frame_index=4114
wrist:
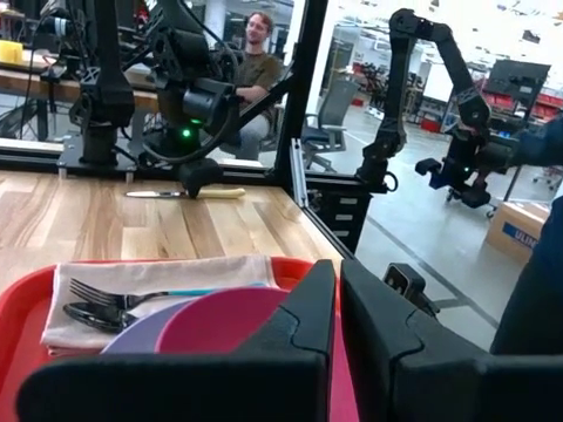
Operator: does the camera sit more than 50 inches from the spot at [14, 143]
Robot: No
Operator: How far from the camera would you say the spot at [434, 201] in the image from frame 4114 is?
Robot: Approximately 141.1 inches
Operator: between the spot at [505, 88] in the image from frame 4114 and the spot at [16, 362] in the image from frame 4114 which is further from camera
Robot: The spot at [505, 88] in the image from frame 4114
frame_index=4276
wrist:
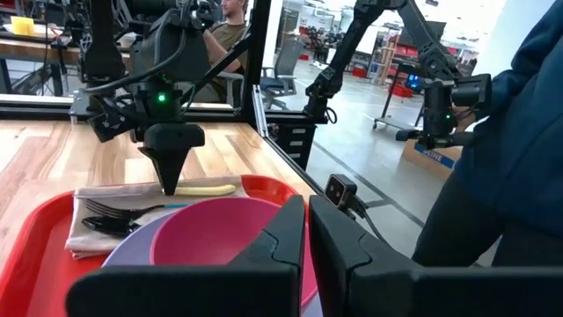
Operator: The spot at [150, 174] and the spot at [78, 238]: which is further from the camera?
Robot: The spot at [150, 174]
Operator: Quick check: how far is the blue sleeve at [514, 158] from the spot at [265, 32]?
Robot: Approximately 24.3 inches
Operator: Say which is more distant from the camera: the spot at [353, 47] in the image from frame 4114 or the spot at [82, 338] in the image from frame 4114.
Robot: The spot at [353, 47] in the image from frame 4114
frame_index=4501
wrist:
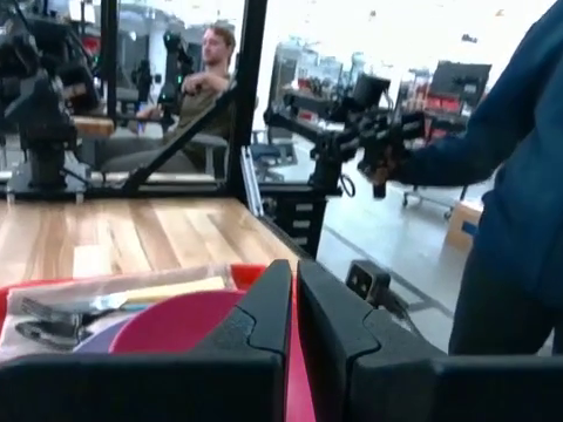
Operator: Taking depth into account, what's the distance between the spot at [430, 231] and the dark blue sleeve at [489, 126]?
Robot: Approximately 104.5 inches
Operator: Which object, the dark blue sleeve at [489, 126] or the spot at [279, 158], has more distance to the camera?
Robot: The spot at [279, 158]
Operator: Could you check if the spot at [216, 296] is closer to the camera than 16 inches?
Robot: Yes
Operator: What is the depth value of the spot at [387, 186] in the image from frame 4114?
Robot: Approximately 36.5 inches
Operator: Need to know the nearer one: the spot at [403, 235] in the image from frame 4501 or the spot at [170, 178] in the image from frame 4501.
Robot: The spot at [170, 178] in the image from frame 4501
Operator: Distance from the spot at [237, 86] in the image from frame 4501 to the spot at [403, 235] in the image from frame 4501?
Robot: Approximately 98.7 inches
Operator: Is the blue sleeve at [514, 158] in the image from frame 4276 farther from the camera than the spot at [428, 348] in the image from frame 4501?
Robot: Yes
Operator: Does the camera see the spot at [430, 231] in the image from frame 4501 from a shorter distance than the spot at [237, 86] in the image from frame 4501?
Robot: No
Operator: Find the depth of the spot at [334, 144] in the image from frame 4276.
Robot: Approximately 119.3 inches
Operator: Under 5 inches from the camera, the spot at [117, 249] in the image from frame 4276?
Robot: No
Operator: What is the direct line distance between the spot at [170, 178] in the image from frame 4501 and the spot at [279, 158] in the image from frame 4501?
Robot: Approximately 109.4 inches
